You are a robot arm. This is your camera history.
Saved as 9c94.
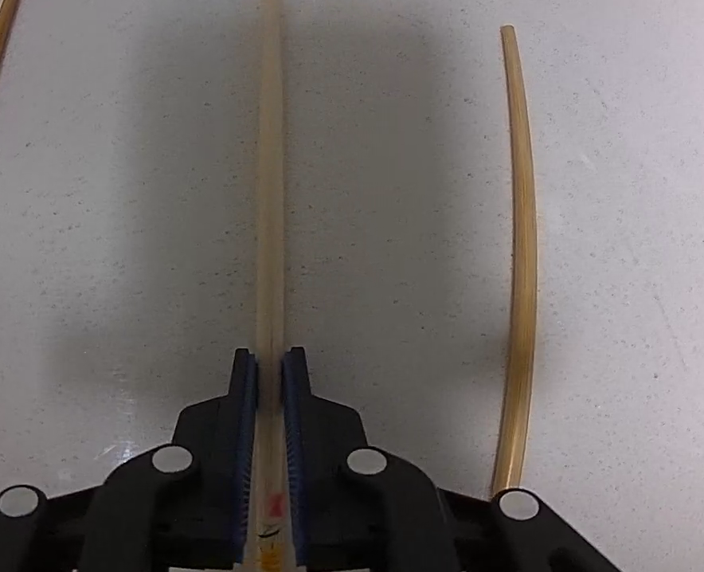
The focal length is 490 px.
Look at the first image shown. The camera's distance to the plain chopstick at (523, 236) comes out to 14 centimetres.
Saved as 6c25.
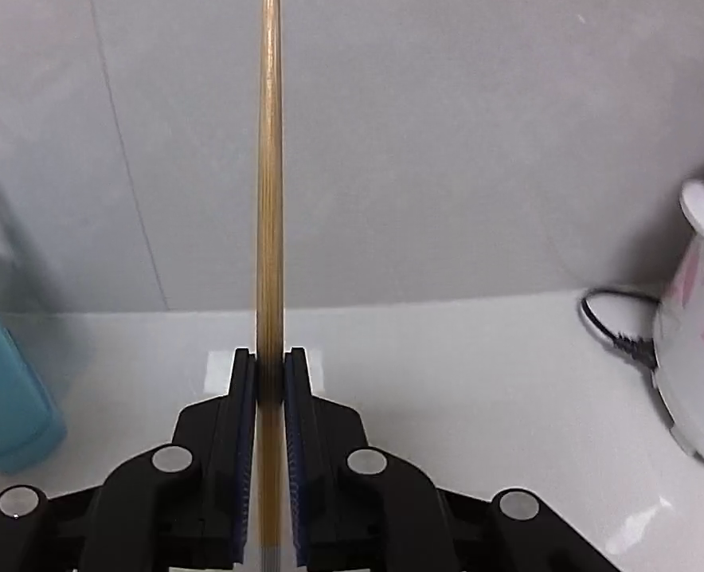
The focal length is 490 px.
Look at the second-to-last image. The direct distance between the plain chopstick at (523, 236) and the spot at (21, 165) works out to 16 centimetres.
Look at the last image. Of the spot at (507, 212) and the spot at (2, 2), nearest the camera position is the spot at (2, 2).
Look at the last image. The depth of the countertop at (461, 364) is 41 centimetres.
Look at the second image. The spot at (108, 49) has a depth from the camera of 27 centimetres.
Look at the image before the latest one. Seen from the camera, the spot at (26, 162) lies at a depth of 12 centimetres.
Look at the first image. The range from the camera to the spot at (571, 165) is 15 centimetres.
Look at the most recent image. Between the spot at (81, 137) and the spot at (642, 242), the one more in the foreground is the spot at (81, 137).
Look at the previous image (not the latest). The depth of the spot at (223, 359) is 13 centimetres.
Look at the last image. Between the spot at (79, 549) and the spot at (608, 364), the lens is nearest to the spot at (79, 549).
